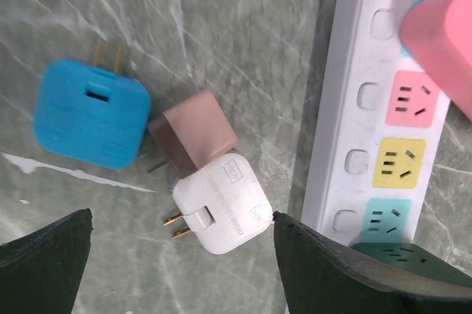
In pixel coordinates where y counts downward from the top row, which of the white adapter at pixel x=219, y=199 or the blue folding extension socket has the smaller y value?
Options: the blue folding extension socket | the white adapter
the blue folding extension socket

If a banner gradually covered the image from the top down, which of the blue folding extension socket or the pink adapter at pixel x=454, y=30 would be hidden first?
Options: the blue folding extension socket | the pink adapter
the pink adapter

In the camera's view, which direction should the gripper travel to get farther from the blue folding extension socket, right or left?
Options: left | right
right

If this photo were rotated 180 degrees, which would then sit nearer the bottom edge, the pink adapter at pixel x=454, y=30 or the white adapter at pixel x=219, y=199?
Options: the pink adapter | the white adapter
the pink adapter

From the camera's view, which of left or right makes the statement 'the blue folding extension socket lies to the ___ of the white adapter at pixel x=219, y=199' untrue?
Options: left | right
right

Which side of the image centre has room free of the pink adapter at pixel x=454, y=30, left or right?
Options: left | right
left

